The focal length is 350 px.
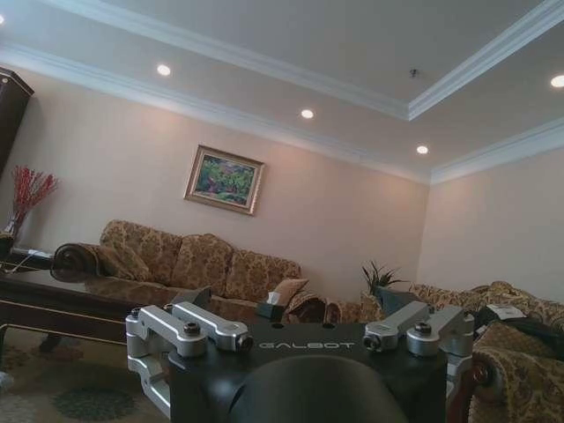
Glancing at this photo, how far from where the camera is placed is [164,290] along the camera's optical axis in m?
2.290

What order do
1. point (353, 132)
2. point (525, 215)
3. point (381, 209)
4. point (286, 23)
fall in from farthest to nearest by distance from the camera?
point (381, 209) → point (353, 132) → point (525, 215) → point (286, 23)

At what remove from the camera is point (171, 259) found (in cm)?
337.4

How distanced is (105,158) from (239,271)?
6.137ft

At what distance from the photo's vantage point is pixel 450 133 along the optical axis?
3454 millimetres

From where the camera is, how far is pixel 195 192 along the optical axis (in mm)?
3798

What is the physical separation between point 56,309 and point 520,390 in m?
1.944

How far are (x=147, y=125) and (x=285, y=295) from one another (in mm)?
2377

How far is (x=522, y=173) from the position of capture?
314.0 cm

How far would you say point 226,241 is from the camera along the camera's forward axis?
12.172ft

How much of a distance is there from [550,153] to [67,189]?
4.550m

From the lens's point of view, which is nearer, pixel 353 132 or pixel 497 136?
pixel 497 136

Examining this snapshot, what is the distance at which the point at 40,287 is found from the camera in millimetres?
1510

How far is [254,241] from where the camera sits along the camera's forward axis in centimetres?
387.4

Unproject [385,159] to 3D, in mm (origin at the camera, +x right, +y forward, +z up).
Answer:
(1358, 4323, 692)

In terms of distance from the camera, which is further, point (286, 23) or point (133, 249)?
point (133, 249)

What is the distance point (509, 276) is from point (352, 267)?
1.592 meters

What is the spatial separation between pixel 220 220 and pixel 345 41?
7.122 ft

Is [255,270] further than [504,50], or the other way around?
[255,270]

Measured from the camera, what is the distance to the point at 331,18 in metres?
2.432

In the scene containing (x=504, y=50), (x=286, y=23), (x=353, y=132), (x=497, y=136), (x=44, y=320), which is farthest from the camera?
(x=353, y=132)

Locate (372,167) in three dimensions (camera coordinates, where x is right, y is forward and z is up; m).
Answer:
(1.186, 4.308, 0.578)

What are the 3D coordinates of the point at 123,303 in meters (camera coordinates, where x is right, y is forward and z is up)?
(-0.707, 1.578, -0.413)
